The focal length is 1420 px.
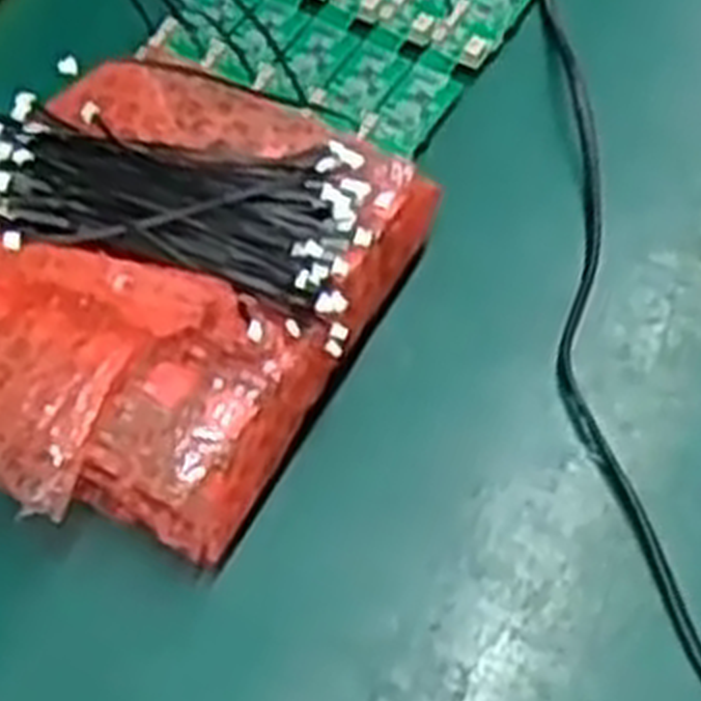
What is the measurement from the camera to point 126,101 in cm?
53.3

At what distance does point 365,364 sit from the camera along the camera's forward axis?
52.0 cm

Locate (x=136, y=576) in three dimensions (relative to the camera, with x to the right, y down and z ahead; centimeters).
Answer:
(-7.3, 7.7, 47.5)

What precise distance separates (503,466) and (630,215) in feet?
0.394

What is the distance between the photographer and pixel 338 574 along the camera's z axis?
1.567ft

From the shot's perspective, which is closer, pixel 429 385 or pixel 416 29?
pixel 429 385

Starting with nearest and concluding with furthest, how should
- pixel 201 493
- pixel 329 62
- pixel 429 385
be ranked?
pixel 201 493 < pixel 429 385 < pixel 329 62

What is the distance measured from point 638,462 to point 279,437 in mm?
126

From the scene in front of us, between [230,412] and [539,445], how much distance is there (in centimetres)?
11.2

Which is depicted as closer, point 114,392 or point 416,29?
point 114,392

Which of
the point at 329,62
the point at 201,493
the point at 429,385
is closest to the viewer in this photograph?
the point at 201,493

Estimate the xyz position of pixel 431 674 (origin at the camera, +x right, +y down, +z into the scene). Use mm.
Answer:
(27, 106, 457)

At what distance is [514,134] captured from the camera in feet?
1.875

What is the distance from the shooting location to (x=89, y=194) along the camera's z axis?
49.6 centimetres

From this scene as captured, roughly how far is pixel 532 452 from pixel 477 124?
0.144 metres

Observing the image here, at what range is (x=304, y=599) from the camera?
473mm

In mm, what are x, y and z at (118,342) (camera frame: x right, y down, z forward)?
(-79, -3, 484)

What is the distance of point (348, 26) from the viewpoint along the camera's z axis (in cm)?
60.3

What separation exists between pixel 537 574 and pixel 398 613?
1.92 inches

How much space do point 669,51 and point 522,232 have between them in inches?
4.35

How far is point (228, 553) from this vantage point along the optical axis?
0.473m

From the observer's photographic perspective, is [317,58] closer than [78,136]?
No

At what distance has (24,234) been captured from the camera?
490 millimetres
